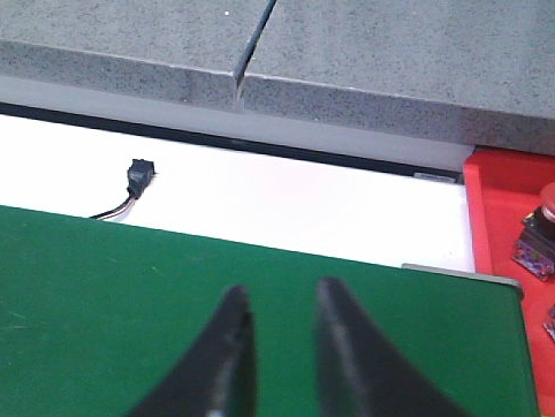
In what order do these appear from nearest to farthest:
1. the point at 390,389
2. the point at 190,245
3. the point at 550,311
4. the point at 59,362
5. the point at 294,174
the point at 390,389 < the point at 59,362 < the point at 190,245 < the point at 550,311 < the point at 294,174

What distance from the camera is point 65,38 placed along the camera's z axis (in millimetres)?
513

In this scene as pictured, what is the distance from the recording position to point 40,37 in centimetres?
51.1

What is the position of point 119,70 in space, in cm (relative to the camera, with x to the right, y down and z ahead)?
(-14.3, -12.4, 50.7)

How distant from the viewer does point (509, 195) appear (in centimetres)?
53.1

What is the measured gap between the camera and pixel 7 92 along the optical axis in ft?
1.864

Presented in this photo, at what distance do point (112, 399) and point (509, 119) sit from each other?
0.369 metres

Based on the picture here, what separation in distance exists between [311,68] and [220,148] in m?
0.126

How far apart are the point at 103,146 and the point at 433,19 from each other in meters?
0.362

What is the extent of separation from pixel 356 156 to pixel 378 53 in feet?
0.327

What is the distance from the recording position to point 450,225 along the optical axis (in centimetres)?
50.5

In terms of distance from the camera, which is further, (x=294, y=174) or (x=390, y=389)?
(x=294, y=174)

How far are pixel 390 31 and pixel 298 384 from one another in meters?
0.374

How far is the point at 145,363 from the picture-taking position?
0.324 meters

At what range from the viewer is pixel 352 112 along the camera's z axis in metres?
0.496

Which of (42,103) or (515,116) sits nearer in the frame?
(515,116)

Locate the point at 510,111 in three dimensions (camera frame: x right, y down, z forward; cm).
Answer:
(19.4, -8.1, 46.9)

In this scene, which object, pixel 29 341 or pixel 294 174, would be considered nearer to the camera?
pixel 29 341

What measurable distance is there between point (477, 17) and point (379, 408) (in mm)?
596

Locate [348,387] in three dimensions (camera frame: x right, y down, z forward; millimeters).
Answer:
(9, 24, 77)

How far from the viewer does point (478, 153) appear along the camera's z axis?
1.676 ft

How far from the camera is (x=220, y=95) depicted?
504 mm

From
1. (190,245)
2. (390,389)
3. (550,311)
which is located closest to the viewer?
(390,389)
